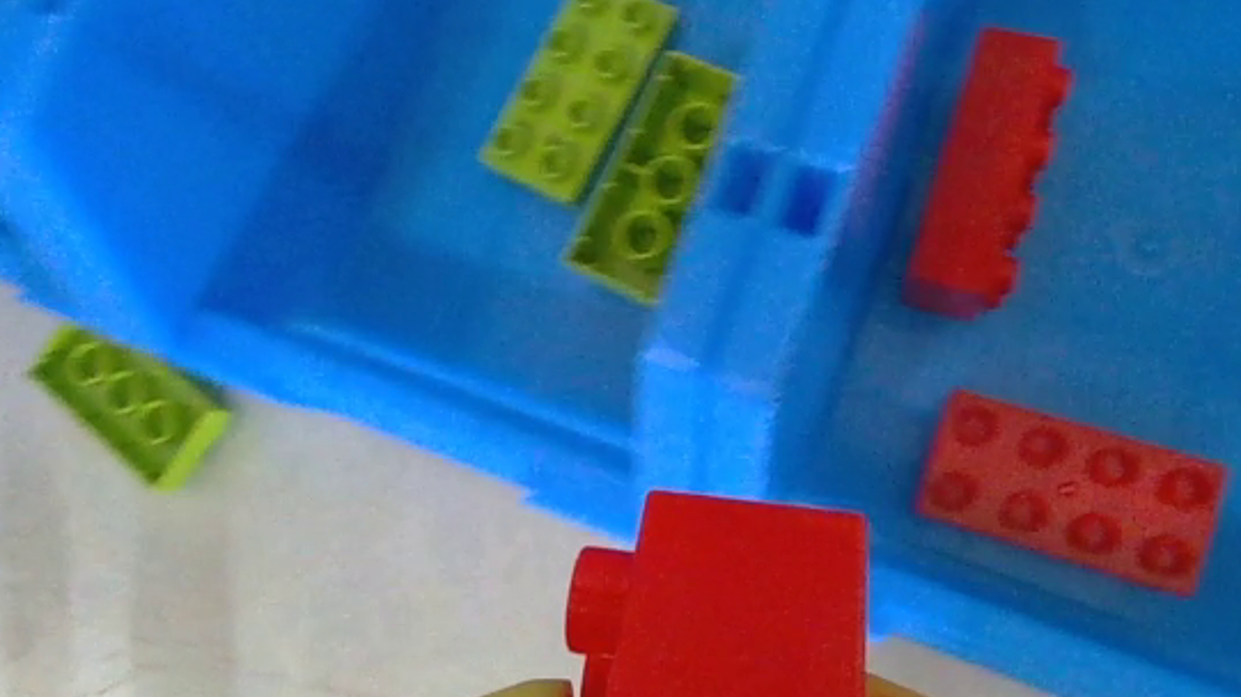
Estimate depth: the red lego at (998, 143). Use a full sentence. From the viewpoint of this photo, the red lego at (998, 143) is 21.0cm away.
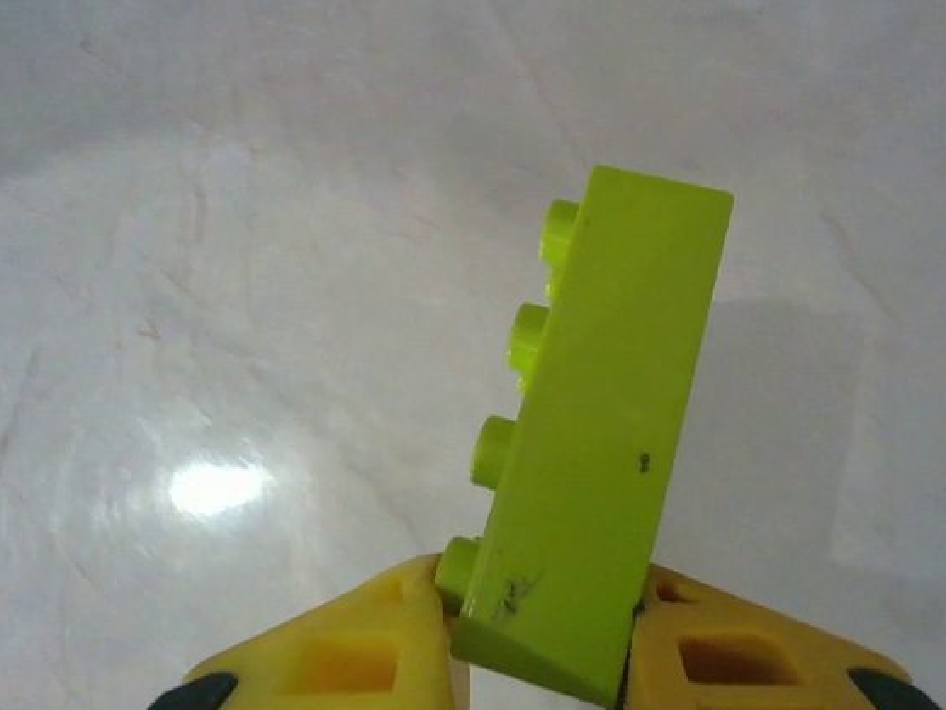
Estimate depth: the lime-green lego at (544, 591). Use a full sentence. From the viewpoint of this photo, the lime-green lego at (544, 591) is 7.6cm away.
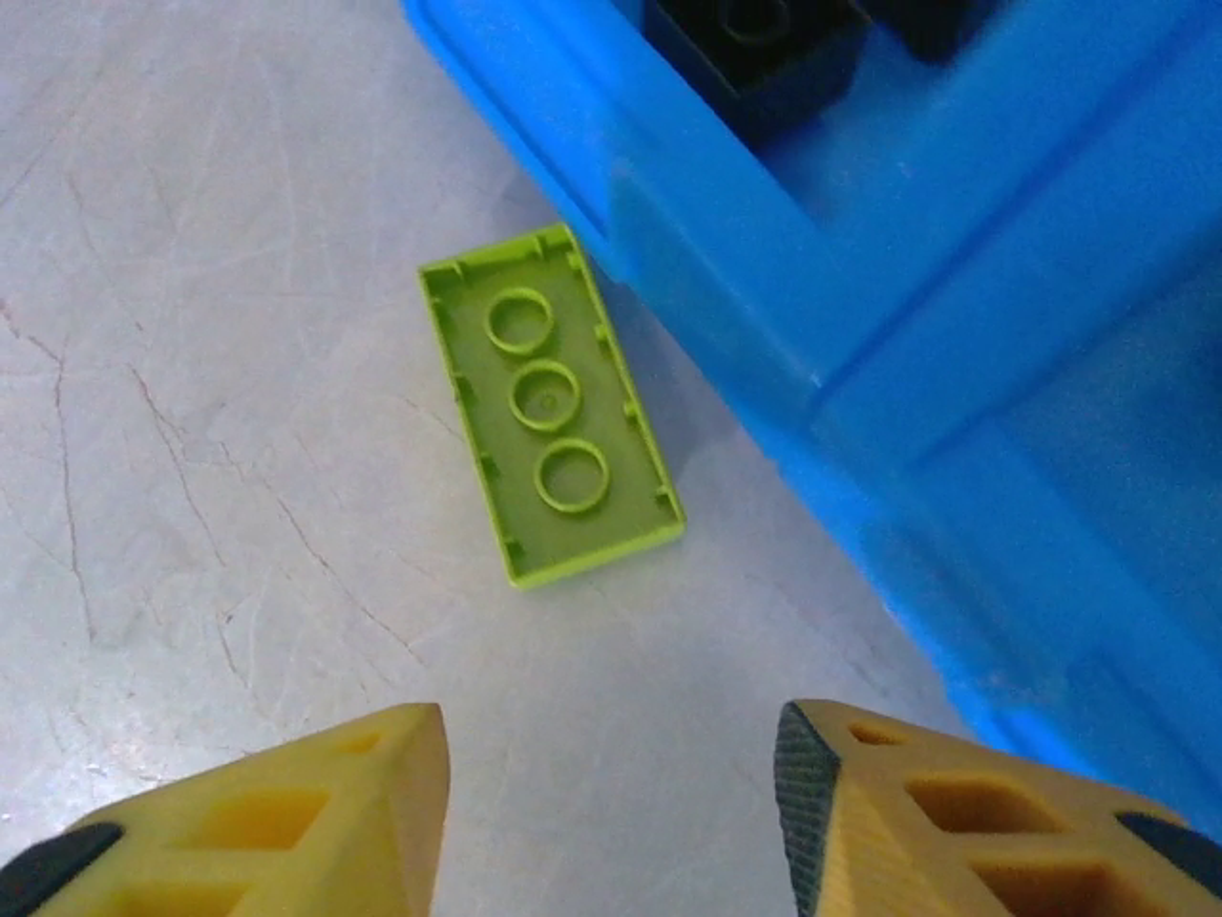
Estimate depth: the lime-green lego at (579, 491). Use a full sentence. From the viewpoint of this photo, the lime-green lego at (579, 491) is 13.4cm away.
